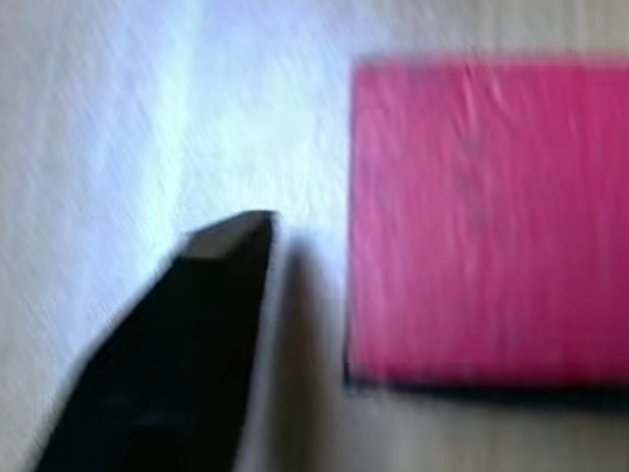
the spot at pixel (175, 465) depth value: 3.3 inches
distance from camera to the spot at pixel (251, 183): 5.5 inches
the spot at pixel (538, 441) depth value: 4.9 inches
